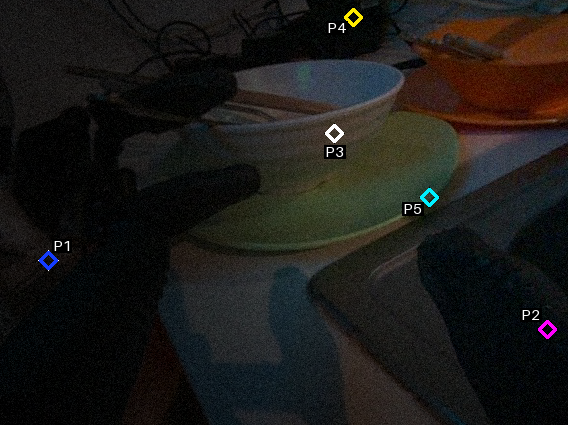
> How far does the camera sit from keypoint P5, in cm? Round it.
approx. 22 cm
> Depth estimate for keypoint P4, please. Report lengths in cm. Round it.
approx. 63 cm
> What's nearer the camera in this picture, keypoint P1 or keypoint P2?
keypoint P2
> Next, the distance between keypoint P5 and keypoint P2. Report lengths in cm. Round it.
approx. 17 cm
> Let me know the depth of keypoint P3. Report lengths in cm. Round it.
approx. 21 cm
